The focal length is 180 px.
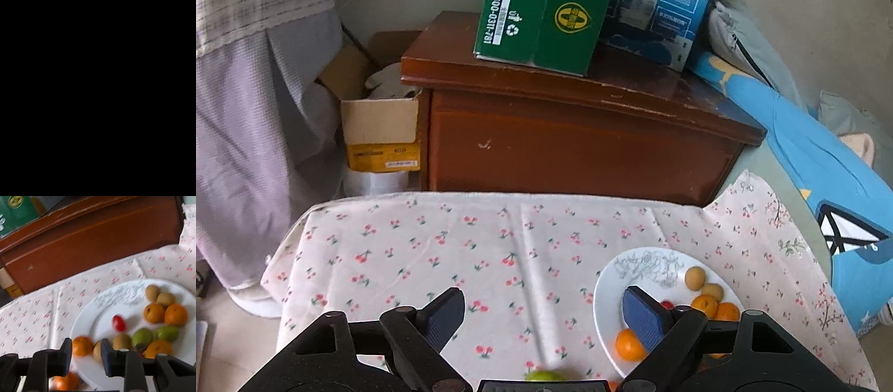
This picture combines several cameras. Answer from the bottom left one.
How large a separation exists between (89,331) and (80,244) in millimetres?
198

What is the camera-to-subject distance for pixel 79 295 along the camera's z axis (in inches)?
14.51

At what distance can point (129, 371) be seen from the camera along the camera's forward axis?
0.073 m

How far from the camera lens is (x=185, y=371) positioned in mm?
70

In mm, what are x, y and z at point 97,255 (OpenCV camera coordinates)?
(-1, -89, 398)

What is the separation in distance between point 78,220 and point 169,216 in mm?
199

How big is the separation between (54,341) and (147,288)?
0.599 ft

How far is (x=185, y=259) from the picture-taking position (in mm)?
335

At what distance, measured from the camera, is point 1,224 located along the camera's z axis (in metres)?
0.322

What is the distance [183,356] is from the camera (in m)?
0.190

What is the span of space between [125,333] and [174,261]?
0.676 feet

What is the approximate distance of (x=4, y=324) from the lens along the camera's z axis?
1.285 feet

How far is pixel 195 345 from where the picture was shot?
0.627 ft

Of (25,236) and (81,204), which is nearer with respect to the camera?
(81,204)

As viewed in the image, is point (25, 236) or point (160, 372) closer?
point (160, 372)

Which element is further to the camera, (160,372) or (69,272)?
(69,272)

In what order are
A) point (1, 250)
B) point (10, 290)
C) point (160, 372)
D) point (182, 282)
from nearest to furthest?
point (160, 372), point (182, 282), point (1, 250), point (10, 290)

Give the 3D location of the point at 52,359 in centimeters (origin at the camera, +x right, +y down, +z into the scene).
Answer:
(-2.6, 3.7, 9.3)

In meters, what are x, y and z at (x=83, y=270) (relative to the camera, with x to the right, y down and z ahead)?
(-0.033, -0.055, 0.422)

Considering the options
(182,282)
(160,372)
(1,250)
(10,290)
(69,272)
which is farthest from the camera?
(10,290)

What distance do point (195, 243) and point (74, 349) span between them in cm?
31.4

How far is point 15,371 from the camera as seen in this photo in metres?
0.074

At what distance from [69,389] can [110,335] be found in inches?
3.96
